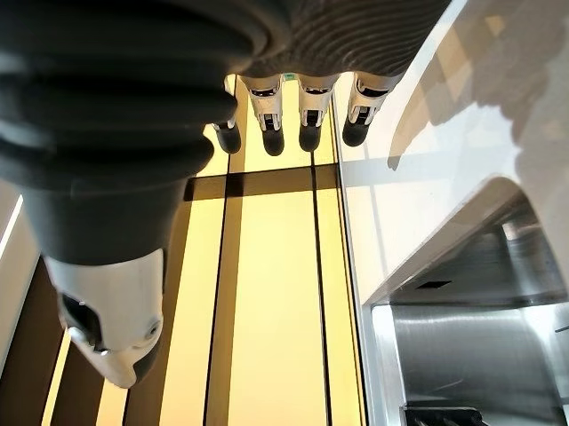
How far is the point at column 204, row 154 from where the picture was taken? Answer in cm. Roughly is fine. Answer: Estimated at 6 centimeters.
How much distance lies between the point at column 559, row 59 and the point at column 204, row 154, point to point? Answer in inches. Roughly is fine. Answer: approx 3 inches
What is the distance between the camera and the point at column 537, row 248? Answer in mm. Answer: Somewhere near 120 millimeters.
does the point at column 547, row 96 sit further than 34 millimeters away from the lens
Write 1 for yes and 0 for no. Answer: 1
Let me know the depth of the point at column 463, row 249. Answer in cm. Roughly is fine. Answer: The depth is 13 centimeters.
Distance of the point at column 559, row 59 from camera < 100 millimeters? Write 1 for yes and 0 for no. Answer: 1
